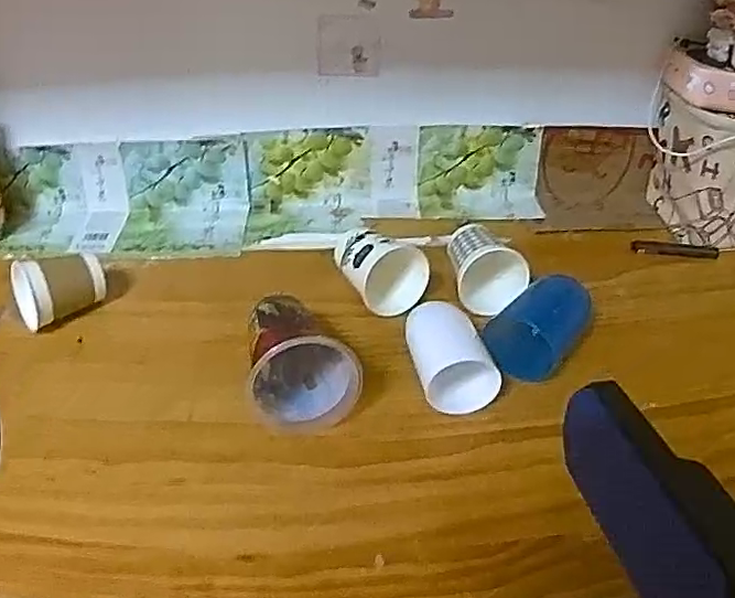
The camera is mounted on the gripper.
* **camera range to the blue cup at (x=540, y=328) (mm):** 568
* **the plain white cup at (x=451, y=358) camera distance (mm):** 533
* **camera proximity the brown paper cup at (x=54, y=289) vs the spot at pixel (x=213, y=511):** spot at pixel (x=213, y=511)
